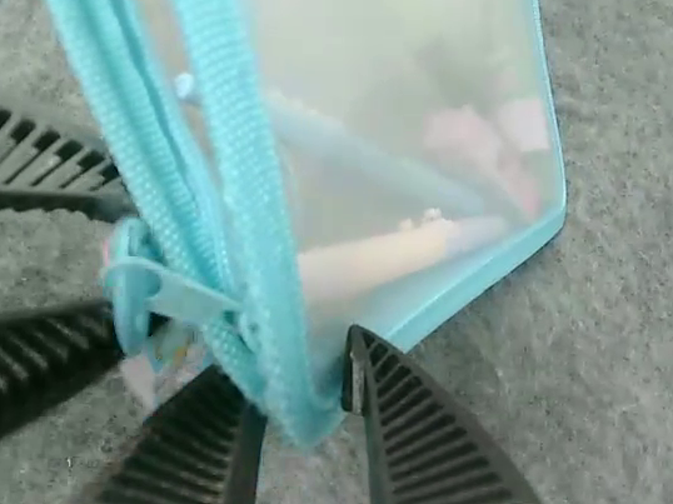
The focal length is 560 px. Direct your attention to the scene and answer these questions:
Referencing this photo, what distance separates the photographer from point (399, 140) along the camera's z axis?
0.212 m

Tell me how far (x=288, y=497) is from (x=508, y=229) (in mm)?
131

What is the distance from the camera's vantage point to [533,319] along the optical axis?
239 millimetres

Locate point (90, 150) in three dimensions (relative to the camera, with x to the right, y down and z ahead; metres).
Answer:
(-0.049, -0.020, 0.116)

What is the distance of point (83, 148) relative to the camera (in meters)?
0.114

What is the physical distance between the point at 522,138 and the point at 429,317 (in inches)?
3.58

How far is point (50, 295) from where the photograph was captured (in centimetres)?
20.3

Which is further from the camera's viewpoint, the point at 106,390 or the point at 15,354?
the point at 106,390

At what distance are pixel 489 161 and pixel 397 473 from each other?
0.541ft

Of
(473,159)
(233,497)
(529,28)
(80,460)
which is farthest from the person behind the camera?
(529,28)

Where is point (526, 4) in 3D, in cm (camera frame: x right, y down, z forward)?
(8.4, -11.0, 25.0)

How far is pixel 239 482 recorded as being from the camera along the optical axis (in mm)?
93

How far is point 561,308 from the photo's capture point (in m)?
0.243

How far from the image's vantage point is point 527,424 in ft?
0.745

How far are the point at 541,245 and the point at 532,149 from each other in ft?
0.137

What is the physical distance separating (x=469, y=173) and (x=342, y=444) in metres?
0.116

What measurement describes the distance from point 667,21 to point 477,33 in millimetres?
137

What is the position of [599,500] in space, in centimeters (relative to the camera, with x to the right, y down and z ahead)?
(10.7, 10.1, 22.6)

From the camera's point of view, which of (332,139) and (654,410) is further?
(654,410)

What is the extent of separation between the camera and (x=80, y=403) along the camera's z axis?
0.197 metres

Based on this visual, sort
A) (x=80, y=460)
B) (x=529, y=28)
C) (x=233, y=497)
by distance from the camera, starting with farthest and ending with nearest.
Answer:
(x=529, y=28)
(x=80, y=460)
(x=233, y=497)

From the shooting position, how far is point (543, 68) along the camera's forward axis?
256mm

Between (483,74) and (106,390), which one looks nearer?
(106,390)
